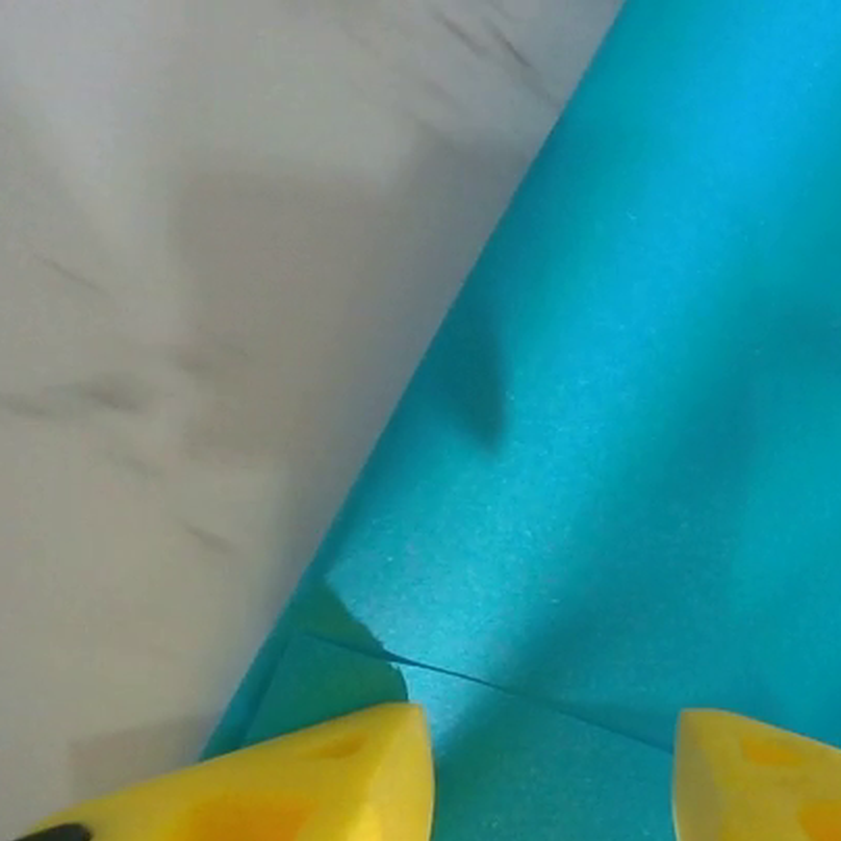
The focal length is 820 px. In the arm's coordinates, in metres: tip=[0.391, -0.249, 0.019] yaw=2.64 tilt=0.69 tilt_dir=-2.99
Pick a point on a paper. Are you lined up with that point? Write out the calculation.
Paper: at (715, 417)
Where the gripper would land if it went straight down: (526, 732)
Error right in the picture ≈ 0.028 m
Error up in the picture ≈ 0.038 m
Picture right, in the arm's axes = (cos(yaw), sin(yaw)) = (cos(2.64), sin(2.64)) = (-0.877, 0.481)
Picture up, in the arm's axes = (-sin(yaw), cos(yaw)) = (-0.481, -0.877)
Move = error right * picture right + error up * picture up = 0.028 * (-0.877, 0.481) + 0.038 * (-0.481, -0.877) = (-0.043, -0.020) m
Goal = tip + move = (0.391, -0.249) + (-0.043, -0.020) = (0.348, -0.269) m
Distance to move = sqrt((-0.043)^2 + (-0.020)^2) = 0.047 m
Lined up (within 0.02 m)? 0.047 >= 0.02, so no
